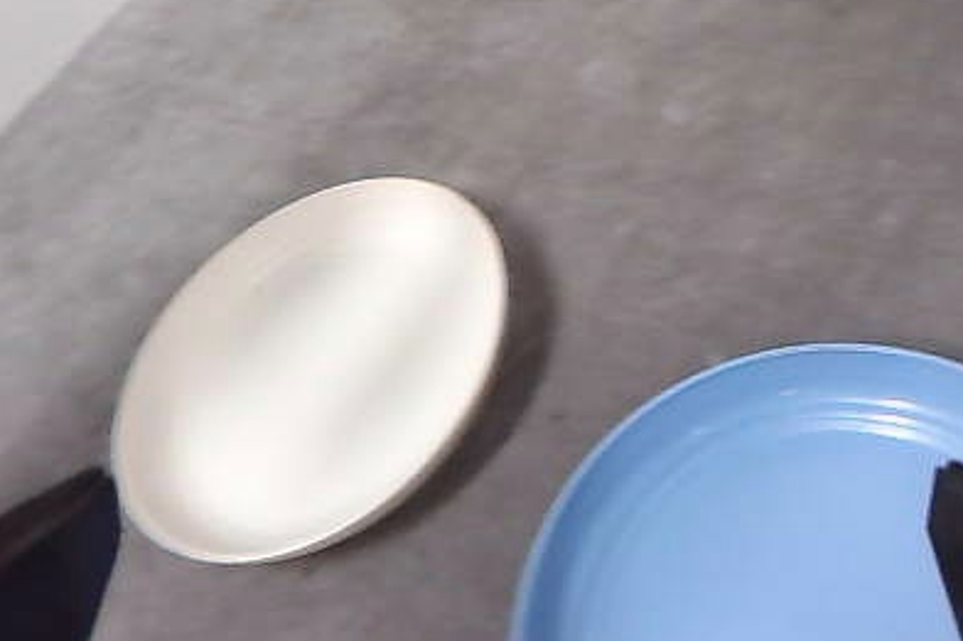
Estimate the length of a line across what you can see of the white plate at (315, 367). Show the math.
Actual size ≈ 19.6 cm
Opposite edges: (150, 534), (475, 210)
Size in the image = √((475 − 150)² + (534 − 210)²) = 459 px
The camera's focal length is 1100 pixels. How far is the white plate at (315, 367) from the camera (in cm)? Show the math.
Distance = focal length × actual size / size in the image = 1100 × 19.6 / 459 = 47.0 cm
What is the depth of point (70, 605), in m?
0.111
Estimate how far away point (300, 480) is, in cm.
47.9
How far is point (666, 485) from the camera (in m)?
0.395
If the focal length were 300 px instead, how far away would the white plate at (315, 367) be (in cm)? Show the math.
Distance = focal length × actual size / size in the image = 300 × 19.6 / 459 = 12.8 cm
